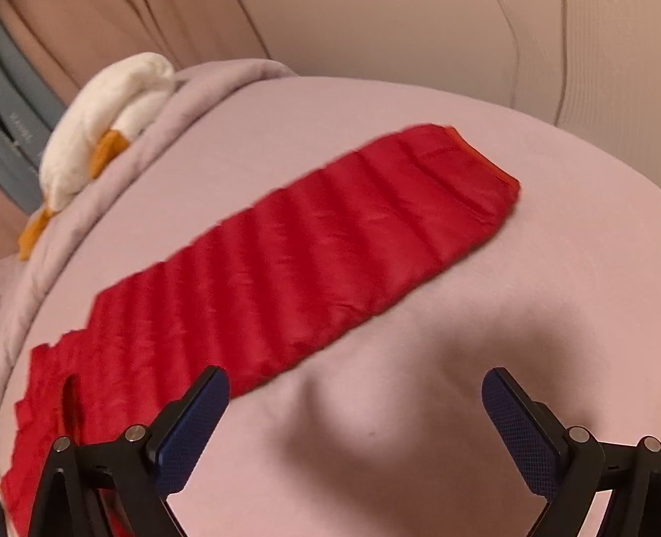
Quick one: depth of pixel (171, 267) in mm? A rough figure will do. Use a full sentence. The estimated depth of pixel (171, 267) from the camera is 235 millimeters.
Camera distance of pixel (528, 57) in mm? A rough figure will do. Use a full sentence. The distance between the camera and pixel (528, 57) comes out to 457 millimeters.
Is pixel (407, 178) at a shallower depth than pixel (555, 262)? No
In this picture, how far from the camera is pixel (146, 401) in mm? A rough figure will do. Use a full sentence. The scene depth at pixel (146, 401) is 167 millimeters.
